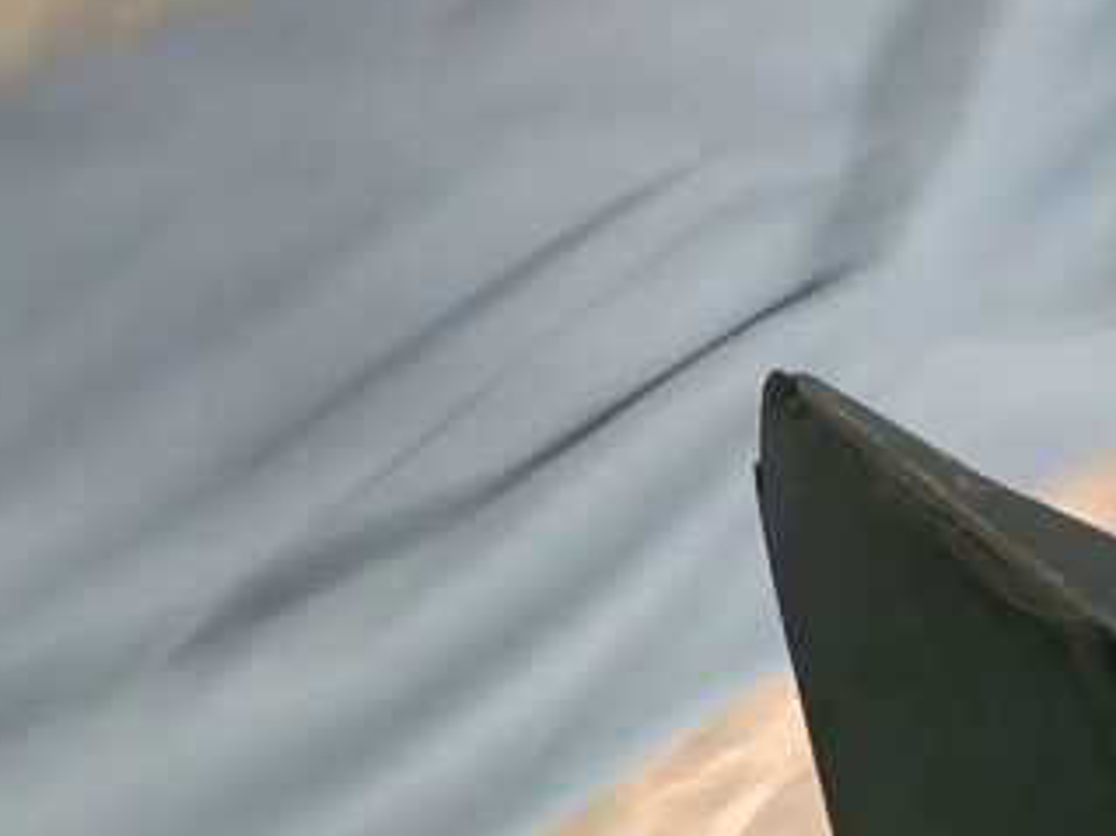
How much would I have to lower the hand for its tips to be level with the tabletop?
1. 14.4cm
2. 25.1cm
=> 1. 14.4cm
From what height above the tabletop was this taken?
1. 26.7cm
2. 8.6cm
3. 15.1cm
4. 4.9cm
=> 1. 26.7cm
